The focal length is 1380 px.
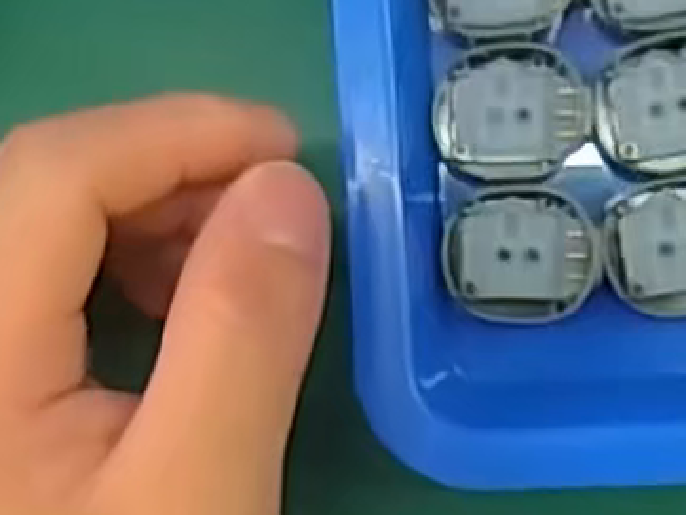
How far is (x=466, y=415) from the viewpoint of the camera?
9.91 inches

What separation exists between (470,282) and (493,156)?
0.079 ft

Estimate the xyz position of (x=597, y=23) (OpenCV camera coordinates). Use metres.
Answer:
(0.048, -0.044, 0.262)

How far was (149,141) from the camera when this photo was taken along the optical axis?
0.213 metres

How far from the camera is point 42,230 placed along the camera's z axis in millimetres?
200

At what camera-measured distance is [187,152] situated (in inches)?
8.57

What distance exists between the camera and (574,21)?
10.32 inches

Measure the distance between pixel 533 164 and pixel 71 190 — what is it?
97 millimetres

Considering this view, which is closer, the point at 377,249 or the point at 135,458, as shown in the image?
the point at 135,458

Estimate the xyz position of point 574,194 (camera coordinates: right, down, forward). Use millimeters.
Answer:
(43, -12, 262)

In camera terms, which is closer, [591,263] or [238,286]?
[238,286]

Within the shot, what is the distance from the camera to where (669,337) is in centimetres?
25.9

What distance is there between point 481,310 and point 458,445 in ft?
0.087

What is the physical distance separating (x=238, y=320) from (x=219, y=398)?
0.039 feet

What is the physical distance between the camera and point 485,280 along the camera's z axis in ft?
0.857

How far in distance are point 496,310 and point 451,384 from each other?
1.8 cm

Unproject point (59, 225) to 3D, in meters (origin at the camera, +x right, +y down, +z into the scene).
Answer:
(-0.042, -0.005, 0.202)

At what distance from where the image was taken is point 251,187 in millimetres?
214

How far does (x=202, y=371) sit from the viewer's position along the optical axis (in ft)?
0.672

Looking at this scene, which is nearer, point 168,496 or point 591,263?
point 168,496

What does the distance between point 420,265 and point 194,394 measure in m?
0.066
